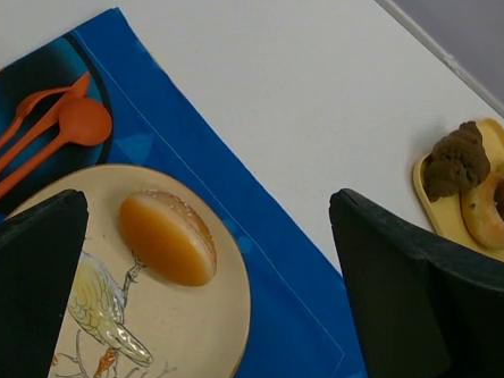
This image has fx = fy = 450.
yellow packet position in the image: Not visible
glazed bun pixel: (167,237)
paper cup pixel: Not visible
